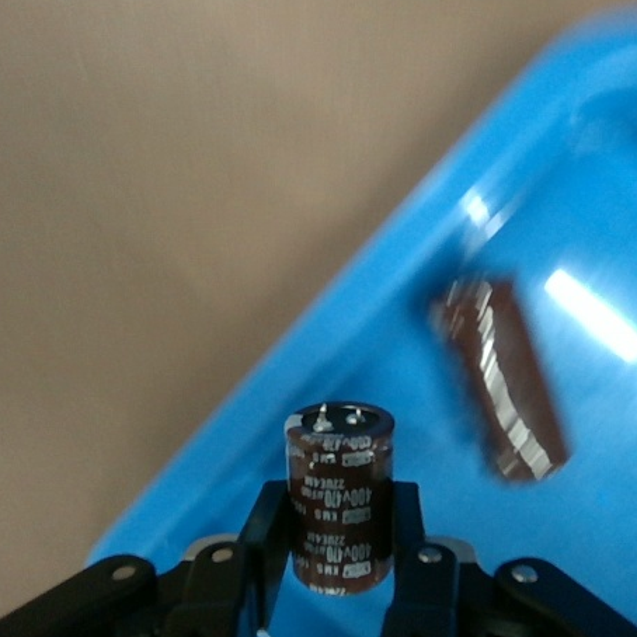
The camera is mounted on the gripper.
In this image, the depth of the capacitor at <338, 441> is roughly 13.7 centimetres.
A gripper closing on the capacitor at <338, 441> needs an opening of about 2.7 centimetres.
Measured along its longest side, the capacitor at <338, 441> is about 5.1 centimetres.
